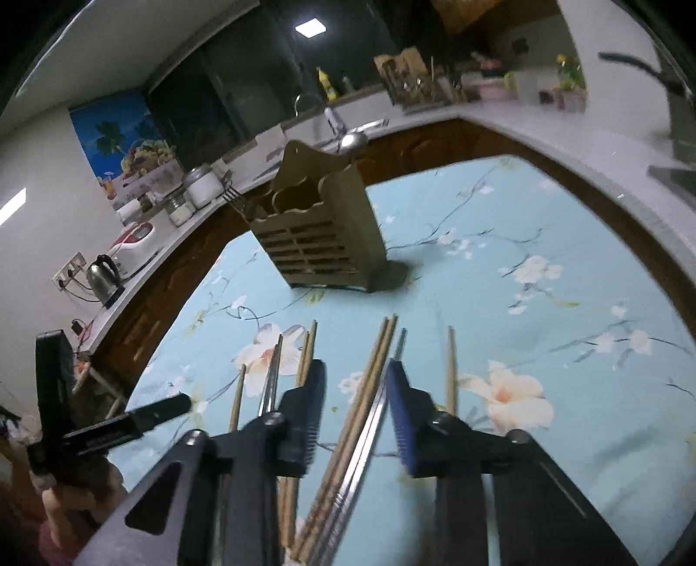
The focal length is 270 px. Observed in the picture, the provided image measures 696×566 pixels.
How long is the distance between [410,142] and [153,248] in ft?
4.570

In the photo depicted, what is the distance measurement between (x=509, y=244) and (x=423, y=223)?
14.2 cm

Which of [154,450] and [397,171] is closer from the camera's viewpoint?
[154,450]

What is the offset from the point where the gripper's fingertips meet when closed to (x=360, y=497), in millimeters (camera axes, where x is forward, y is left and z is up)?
(19, -4, -101)

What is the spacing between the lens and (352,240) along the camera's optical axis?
28.0 centimetres

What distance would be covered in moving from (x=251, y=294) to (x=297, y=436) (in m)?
0.383

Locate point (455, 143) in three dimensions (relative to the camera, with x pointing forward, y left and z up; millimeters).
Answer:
(1049, -480, 735)

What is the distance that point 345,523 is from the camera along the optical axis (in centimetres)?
13.5

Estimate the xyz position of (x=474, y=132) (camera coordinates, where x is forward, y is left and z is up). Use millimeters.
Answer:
(842, -483, 667)

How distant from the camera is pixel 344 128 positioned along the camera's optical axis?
1486mm

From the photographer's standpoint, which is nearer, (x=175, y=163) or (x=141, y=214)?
(x=141, y=214)

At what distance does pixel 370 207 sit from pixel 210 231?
139.0cm

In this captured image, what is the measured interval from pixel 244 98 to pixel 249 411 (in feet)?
7.370

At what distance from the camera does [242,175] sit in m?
1.828

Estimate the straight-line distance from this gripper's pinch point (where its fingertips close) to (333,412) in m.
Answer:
0.102

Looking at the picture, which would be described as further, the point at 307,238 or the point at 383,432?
the point at 307,238

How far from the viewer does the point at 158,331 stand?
3.139ft

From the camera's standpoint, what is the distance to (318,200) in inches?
12.47

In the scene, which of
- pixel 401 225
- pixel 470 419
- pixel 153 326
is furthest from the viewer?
pixel 153 326

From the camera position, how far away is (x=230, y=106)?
5.163 feet

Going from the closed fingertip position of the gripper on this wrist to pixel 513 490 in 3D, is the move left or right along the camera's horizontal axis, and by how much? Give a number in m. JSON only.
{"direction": "right", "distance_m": 0.044}

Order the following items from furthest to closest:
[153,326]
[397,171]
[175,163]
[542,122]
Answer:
1. [175,163]
2. [397,171]
3. [153,326]
4. [542,122]

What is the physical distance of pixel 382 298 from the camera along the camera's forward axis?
0.962 feet

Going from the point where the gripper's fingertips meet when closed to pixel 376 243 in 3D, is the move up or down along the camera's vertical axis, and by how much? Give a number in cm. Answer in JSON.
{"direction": "up", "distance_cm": 10.3}

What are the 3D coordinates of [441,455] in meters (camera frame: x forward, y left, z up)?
(0.063, -0.025, -0.044)

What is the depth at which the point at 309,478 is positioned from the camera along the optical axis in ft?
0.564

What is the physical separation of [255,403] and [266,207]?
24.4 centimetres
